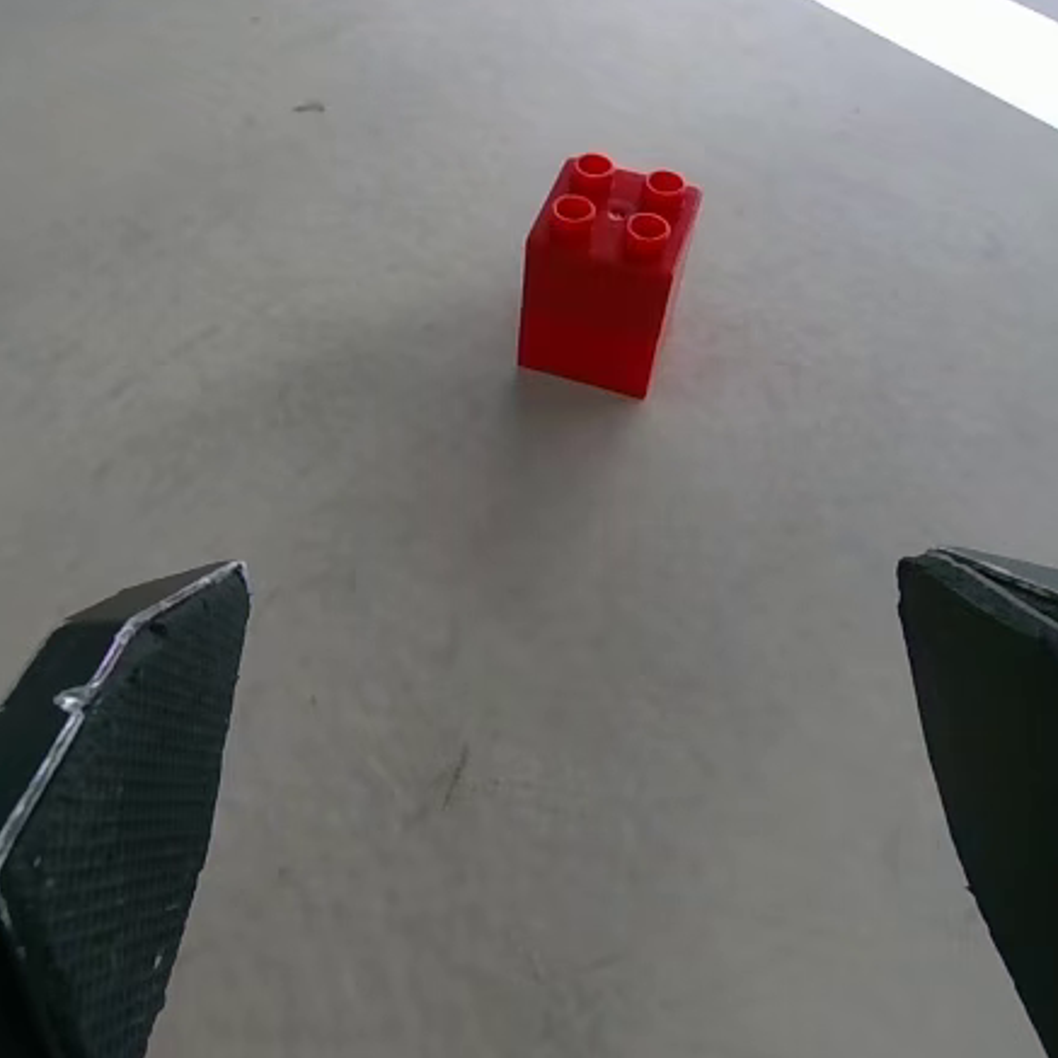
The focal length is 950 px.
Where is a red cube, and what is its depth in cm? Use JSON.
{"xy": [608, 274], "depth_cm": 18.8}
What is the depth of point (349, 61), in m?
0.285
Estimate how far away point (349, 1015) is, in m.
0.137
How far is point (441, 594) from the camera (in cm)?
17.8
